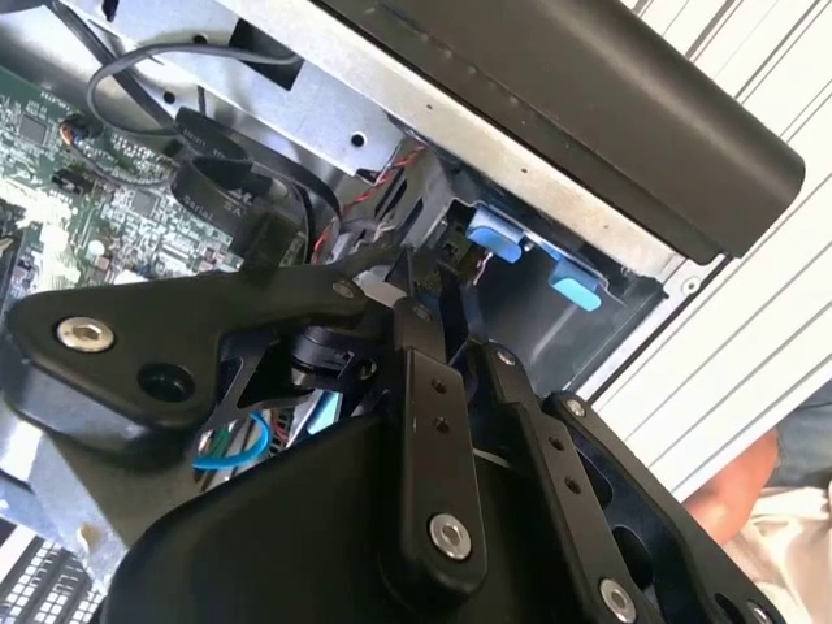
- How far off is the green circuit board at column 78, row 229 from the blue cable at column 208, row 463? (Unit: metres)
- Roughly 0.150 m.
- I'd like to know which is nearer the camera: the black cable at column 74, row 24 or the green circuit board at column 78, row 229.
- The black cable.
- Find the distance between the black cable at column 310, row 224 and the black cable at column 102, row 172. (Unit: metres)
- Roughly 0.111 m.
